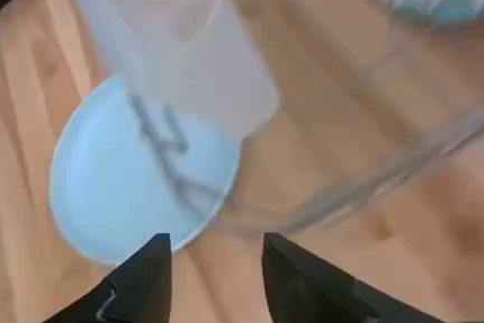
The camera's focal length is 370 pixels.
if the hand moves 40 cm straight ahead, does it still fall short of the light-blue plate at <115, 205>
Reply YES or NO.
NO
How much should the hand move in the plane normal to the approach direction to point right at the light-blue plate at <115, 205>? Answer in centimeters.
8.0 cm to the left, then 7.1 cm down
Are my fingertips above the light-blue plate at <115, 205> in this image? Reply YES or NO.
NO
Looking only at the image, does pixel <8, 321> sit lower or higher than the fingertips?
lower
